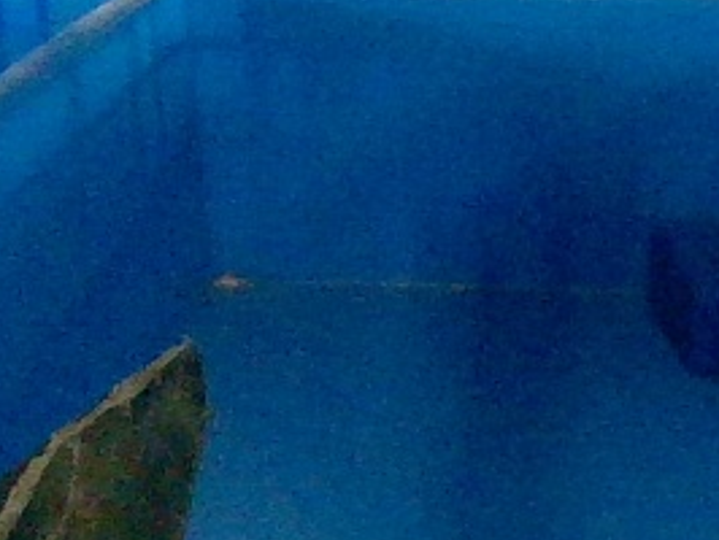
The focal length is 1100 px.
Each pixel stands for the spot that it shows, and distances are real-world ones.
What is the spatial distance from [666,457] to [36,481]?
0.38 m

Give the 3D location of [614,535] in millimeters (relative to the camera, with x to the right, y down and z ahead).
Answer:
(93, 98, 398)

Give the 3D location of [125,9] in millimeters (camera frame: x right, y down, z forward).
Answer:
(-93, -106, 457)

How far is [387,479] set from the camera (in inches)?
17.27

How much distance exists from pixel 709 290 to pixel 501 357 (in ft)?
0.33

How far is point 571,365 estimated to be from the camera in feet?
1.60

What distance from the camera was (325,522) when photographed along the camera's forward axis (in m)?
0.42

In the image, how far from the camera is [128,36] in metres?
0.45

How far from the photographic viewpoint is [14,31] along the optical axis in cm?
71.8

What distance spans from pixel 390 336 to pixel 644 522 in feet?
0.54

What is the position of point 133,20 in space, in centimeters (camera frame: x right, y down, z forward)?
(-9.0, -10.2, 45.9)

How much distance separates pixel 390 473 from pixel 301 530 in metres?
0.04

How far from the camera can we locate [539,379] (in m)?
0.48

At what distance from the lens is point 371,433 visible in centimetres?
46.3

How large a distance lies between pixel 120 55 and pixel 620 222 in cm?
24.1

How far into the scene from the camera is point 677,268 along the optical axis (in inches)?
19.03

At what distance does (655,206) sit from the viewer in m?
0.52
